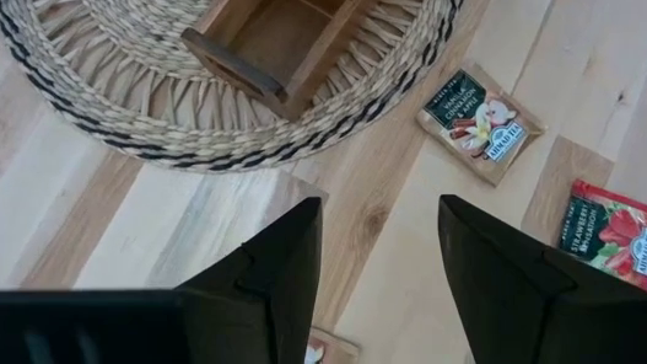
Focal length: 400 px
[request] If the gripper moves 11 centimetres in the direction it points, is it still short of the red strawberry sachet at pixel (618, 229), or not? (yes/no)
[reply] Yes
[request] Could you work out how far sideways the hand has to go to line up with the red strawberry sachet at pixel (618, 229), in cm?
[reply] 18.3 centimetres right
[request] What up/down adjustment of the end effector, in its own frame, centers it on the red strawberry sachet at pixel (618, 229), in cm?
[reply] 9.6 centimetres down
